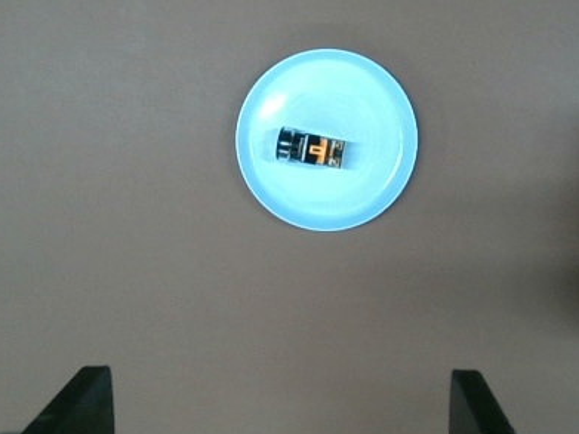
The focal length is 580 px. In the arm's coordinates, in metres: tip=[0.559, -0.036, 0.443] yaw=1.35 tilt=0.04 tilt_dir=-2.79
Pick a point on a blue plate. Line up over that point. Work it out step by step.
Blue plate: pixel (335, 208)
Where the gripper would land: (318, 222)
Offset right in the picture ≈ 0.019 m
Offset up in the picture ≈ 0.013 m
Picture right, in the arm's axes = (cos(yaw), sin(yaw)) = (cos(1.35), sin(1.35)) = (0.219, 0.976)
Picture up, in the arm's axes = (-sin(yaw), cos(yaw)) = (-0.976, 0.219)
Move = offset right * picture right + offset up * picture up = 0.019 * (0.219, 0.976) + 0.013 * (-0.976, 0.219) = (-0.009, 0.021) m
Goal = tip + move = (0.559, -0.036) + (-0.009, 0.021) = (0.550, -0.015) m
Length of the move = sqrt((-0.009)^2 + 0.021^2) = 0.023 m
Lined up already (within 0.02 m)? 0.023 >= 0.02, so no
